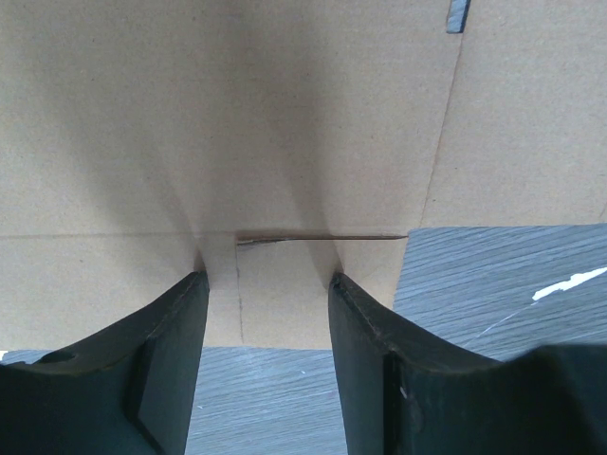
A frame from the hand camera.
Give me the depth of pixel [248, 182]. I need it in inches. Return JSON.
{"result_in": 4.9}
How far apart, point to point, are pixel [59, 304] and pixel [597, 176]? I need it in inches. Return JSON.
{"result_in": 7.4}
Find the distance between pixel [267, 317] and the camera. I need it in inches. Return JSON.
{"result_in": 6.3}
What's the z-distance of pixel [597, 176] from the camera? I need it in inches. Return JSON.
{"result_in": 5.3}
What's the camera depth reading for pixel [59, 304]? I need it in inches. Return JSON.
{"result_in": 5.8}
